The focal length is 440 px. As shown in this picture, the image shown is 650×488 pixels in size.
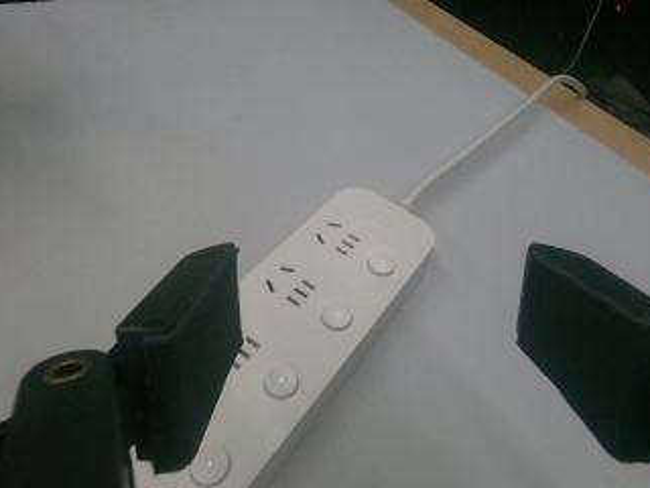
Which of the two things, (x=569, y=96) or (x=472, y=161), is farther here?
(x=569, y=96)

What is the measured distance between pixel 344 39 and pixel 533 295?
45.5 centimetres

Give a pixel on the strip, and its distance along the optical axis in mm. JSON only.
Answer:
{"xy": [348, 275], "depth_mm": 235}

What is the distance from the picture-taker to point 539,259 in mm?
90

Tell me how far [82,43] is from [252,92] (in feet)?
0.565

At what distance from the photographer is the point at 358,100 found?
0.405m

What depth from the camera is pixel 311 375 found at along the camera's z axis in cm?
19.7

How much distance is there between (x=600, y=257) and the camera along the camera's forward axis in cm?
31.0

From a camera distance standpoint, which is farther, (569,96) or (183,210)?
(569,96)

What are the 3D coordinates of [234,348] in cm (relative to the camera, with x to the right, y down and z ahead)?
(-1.9, 2.2, 9.4)

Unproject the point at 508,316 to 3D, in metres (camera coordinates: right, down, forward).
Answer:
(0.112, 0.044, 0.268)

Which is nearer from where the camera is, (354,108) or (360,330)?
(360,330)

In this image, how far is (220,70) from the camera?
0.411 meters

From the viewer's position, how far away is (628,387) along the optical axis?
0.226ft

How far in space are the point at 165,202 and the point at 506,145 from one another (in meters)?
0.286

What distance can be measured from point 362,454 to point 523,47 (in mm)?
2117

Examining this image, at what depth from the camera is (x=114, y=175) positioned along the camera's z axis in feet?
1.004

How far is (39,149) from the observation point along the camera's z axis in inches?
12.39
